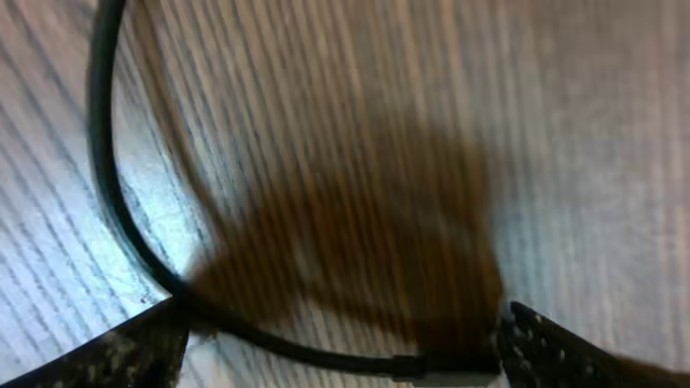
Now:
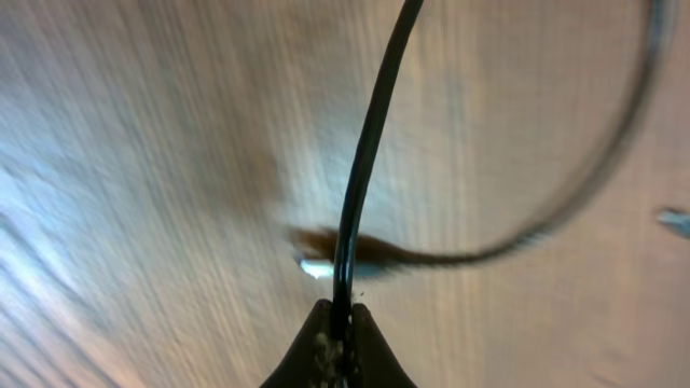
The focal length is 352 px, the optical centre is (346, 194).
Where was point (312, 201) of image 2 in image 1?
[527, 272]
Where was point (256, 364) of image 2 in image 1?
out of view
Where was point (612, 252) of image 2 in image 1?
out of view
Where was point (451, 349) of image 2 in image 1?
out of view
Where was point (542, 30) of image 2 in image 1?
out of view
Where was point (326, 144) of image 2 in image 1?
[553, 196]
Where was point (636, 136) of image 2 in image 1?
out of view
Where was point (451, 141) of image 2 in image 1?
out of view
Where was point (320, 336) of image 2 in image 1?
on the gripper
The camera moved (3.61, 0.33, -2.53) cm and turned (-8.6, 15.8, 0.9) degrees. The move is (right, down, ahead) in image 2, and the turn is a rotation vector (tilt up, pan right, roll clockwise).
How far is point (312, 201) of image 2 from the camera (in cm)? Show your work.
Same point in image 1: (527, 272)
Lens distortion: small
With the camera's turn undone = (527, 272) rotated by (8.6, -15.8, -0.9) degrees = (415, 211)
Parallax in x = 415 - 312 = 103 px
Pixels from centre = 415 - 346 = 69 px
Depth = (focal length * move right - pixels from centre * move ahead) / parallax = (352 * 3.61 - 69 * (-2.53)) / 103 = (1270.72 - (-174.57)) / 103 = 1445.29 / 103 = 14.0 cm
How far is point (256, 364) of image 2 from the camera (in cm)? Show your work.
Same point in image 1: out of view, so can't triangulate
Depth: about 16.1 cm
